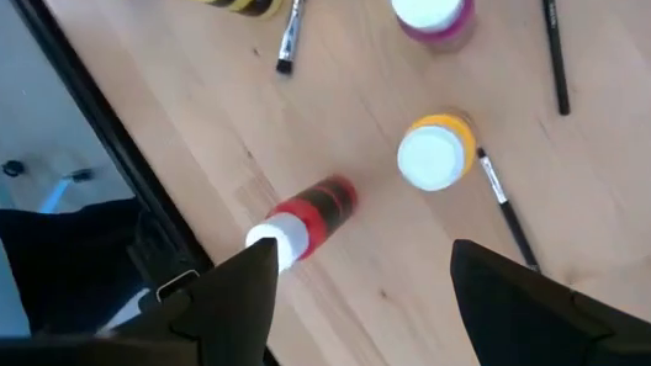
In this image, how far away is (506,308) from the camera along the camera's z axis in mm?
78

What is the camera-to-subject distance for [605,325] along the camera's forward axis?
0.061 m

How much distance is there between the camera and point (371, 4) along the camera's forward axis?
0.828 feet

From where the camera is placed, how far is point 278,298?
0.330 m

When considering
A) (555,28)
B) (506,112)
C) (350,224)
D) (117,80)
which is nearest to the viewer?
(555,28)

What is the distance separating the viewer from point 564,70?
0.221 meters

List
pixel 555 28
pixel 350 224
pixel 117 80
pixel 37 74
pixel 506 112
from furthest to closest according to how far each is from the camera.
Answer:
pixel 37 74
pixel 117 80
pixel 350 224
pixel 506 112
pixel 555 28

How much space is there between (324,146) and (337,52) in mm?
64

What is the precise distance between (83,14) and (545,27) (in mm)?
352

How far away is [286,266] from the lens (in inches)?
7.97

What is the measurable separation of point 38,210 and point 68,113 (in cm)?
48.7

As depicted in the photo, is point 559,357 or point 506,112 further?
point 506,112

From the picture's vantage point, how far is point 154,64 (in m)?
0.323

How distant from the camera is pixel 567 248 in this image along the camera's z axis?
242 millimetres

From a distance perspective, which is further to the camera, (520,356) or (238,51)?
(238,51)

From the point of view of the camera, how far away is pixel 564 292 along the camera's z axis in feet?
0.238

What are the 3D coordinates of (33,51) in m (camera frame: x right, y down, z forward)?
(-1.094, -0.495, 1.511)

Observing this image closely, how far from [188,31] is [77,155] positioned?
1.514 metres

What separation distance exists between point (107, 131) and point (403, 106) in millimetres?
260

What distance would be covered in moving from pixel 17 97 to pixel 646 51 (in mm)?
1987

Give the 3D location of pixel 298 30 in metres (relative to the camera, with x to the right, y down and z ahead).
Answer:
(-0.018, -0.104, 0.273)

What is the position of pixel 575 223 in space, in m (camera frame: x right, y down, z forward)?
(0.151, 0.025, 0.238)

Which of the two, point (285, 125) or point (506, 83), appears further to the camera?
point (285, 125)
